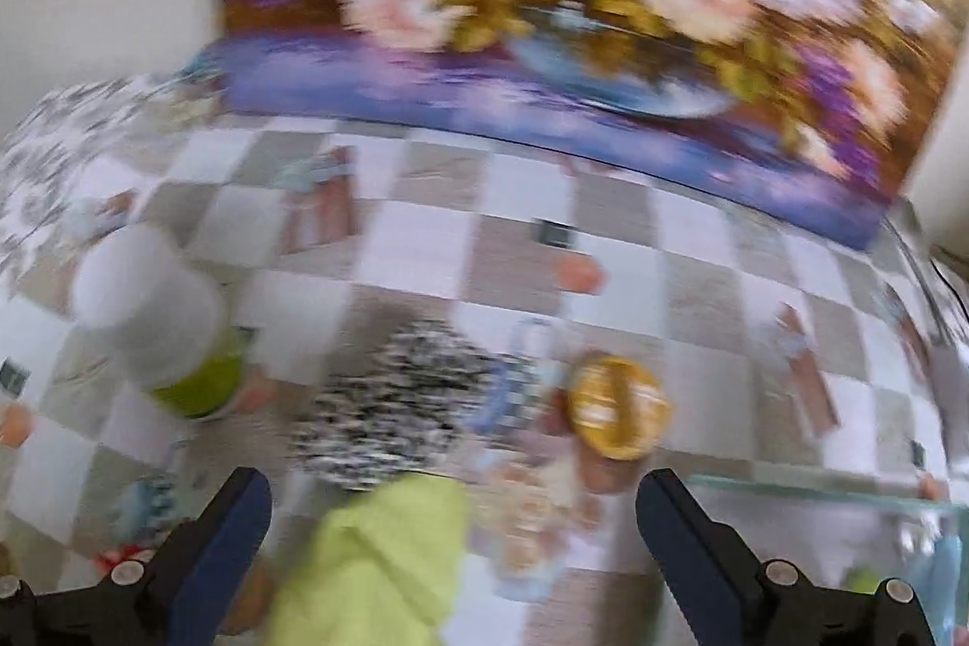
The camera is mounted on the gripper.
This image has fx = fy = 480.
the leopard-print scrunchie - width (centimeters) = 5.4
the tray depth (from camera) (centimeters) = 20.1
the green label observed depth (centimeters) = 19.6
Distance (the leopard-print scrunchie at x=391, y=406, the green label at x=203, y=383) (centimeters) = 8.8
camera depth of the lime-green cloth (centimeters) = 18.7
